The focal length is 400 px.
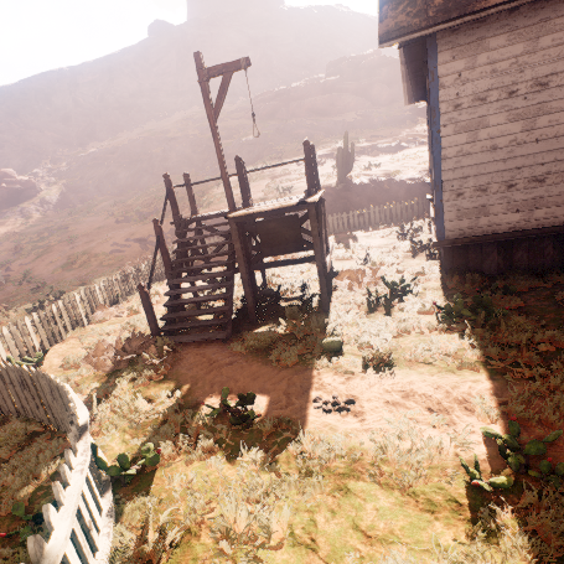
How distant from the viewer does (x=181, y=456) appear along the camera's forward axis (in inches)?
179

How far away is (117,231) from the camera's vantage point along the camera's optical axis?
31.2 m

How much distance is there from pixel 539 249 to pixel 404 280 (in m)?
2.74

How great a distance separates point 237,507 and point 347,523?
104 cm

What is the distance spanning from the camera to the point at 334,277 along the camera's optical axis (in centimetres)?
1114

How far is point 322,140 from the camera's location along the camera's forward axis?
1458 inches

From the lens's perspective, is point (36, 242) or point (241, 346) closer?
point (241, 346)

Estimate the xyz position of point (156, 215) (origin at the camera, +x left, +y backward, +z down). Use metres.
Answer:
(9.77, -30.98, -5.00)

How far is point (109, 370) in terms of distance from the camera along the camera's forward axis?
7241 mm

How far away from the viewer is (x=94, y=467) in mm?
4035

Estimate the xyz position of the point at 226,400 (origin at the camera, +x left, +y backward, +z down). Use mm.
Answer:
(790, -5348, 1679)

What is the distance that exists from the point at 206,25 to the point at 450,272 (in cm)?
7423

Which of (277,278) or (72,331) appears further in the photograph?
(277,278)

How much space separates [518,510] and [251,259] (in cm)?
791

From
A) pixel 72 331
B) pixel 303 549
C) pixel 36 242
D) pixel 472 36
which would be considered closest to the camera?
pixel 303 549

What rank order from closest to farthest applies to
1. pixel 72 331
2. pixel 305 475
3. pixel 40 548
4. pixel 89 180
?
pixel 40 548 < pixel 305 475 < pixel 72 331 < pixel 89 180

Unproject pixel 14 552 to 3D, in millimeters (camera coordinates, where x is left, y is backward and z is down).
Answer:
(2631, -3484, 2650)

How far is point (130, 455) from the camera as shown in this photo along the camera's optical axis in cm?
472

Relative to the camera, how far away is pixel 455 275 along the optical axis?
352 inches

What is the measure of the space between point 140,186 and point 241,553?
45874mm

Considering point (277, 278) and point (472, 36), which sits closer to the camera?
point (472, 36)

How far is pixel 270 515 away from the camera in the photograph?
10.3 feet

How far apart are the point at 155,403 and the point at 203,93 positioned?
6278 mm
